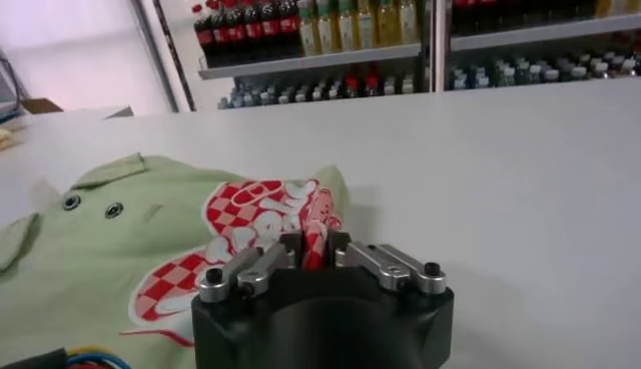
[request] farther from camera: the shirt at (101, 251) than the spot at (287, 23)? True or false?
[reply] false
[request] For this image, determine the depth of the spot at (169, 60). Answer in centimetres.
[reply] approx. 213 cm
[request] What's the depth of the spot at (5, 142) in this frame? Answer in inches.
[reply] approx. 23 in
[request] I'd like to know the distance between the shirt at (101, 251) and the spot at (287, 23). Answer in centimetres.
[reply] approx. 118 cm
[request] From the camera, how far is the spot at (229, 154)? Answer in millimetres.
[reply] approx. 399 mm
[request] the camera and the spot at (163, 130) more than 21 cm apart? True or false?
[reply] true
